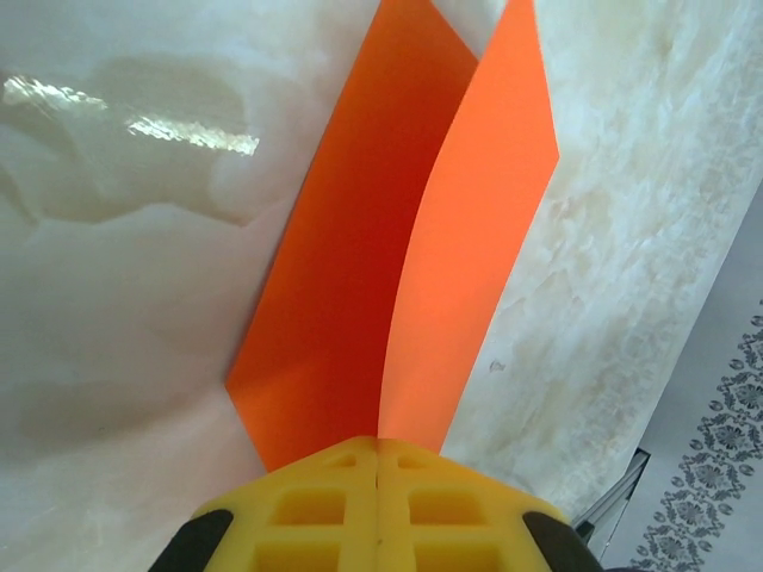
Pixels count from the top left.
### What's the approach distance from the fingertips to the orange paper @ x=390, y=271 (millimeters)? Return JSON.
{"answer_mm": 28}

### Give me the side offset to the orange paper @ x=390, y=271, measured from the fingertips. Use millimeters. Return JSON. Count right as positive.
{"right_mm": 3}

